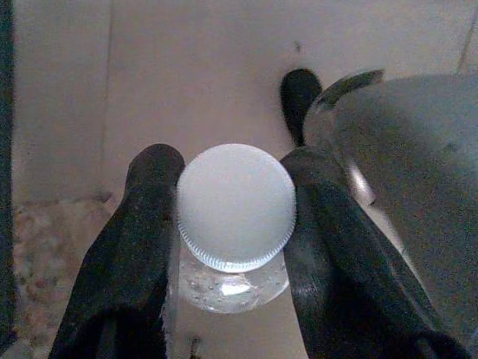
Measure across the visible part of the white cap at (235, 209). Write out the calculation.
Real size ≈ 3.0 cm
Edge pixels: (235, 144), (235, 271)
Size in the image = 271 - 144 = 127 px
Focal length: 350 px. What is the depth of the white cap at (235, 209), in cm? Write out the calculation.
Distance = focal length · real size / size in the image = 350 · 3.0 / 127 = 8.3 cm
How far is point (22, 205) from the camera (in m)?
0.67
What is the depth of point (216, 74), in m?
0.61
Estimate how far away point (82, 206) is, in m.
0.63
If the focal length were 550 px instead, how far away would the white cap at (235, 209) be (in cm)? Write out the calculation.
Distance = focal length · real size / size in the image = 550 · 3.0 / 127 = 13.0 cm
